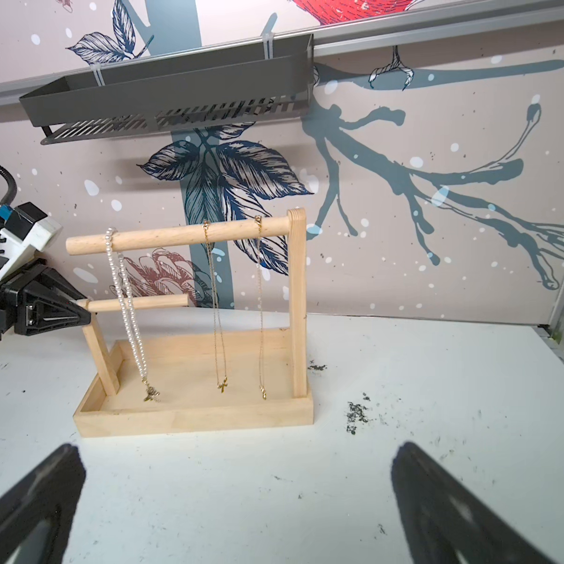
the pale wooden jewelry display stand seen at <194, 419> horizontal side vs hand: Left
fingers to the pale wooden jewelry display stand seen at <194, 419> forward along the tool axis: 0.220 meters
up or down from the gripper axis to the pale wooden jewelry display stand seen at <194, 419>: Down
